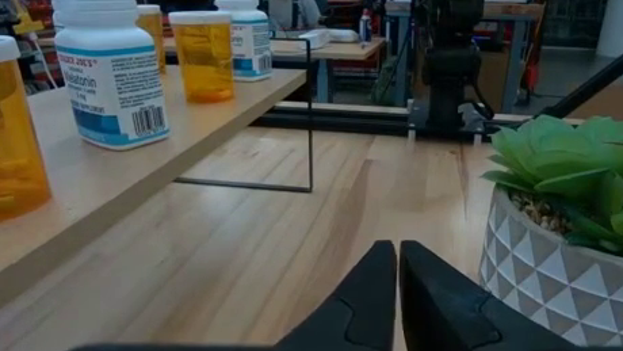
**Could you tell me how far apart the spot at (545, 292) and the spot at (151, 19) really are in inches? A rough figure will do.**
approximately 17 in

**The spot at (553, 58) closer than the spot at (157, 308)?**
no

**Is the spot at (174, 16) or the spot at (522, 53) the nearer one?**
the spot at (174, 16)

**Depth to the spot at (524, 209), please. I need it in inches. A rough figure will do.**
approximately 9 in

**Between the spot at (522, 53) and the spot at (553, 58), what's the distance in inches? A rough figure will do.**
approximately 118 in

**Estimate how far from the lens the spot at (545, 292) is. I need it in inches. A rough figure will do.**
approximately 8 in

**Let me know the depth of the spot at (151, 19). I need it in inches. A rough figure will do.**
approximately 18 in

